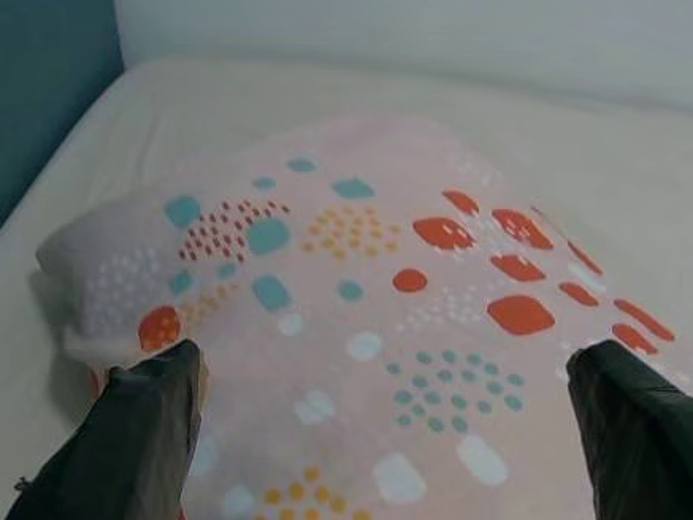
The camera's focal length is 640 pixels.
What's the depth of the point at (690, 116) in this frame? Reply in plain English.
The point at (690, 116) appears at a camera distance of 92.2 cm.
Measure how much further back the point at (72, 381) is relative to the point at (547, 395). Reply in plain English.
The front-to-back separation from the point at (547, 395) back to the point at (72, 381) is 18.7 cm.
Estimate depth: the point at (513, 477). Reply in plain English.
The point at (513, 477) has a depth from the camera of 26.9 cm.
